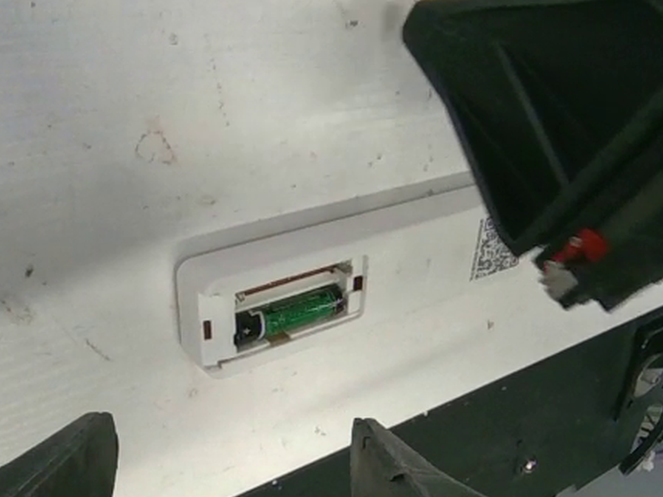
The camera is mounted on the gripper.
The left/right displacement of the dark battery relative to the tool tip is 23mm to the right.
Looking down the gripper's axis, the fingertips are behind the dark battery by 70mm.
